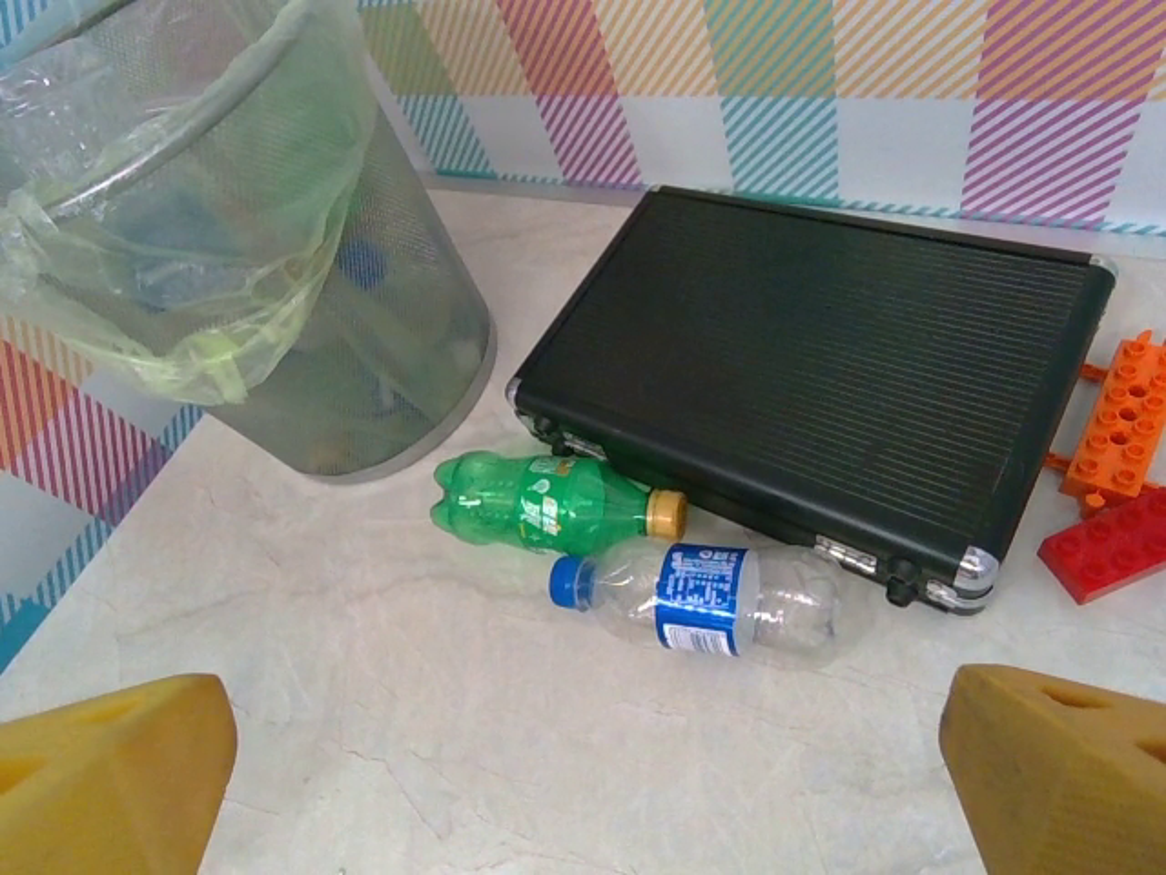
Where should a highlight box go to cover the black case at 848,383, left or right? right
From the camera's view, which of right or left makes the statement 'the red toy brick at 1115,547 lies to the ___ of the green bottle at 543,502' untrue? left
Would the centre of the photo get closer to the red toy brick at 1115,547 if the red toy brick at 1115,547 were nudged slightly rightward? no
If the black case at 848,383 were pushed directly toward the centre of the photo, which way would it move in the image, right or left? left
